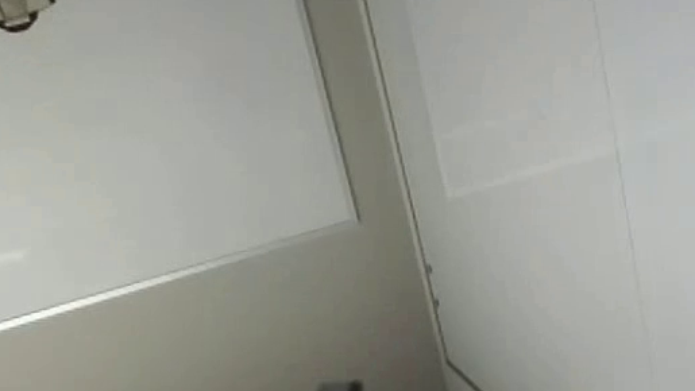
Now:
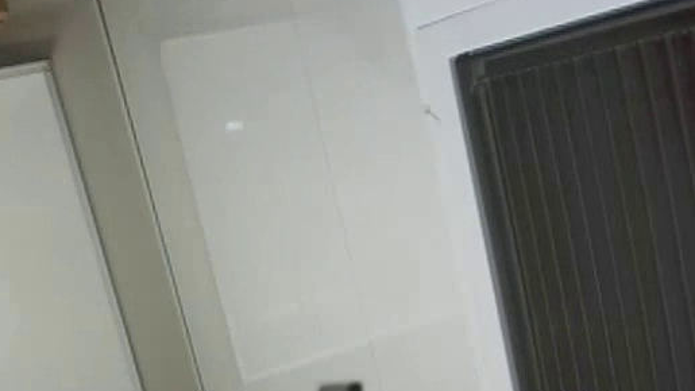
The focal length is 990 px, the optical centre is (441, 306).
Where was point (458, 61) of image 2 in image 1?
out of view
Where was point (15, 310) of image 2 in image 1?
[240, 122]
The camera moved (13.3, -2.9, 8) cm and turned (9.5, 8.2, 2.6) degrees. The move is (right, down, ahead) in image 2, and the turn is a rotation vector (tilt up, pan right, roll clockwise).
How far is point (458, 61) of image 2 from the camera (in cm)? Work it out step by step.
In image 1: out of view, so can't triangulate
Depth by eye ~ 37.9 cm
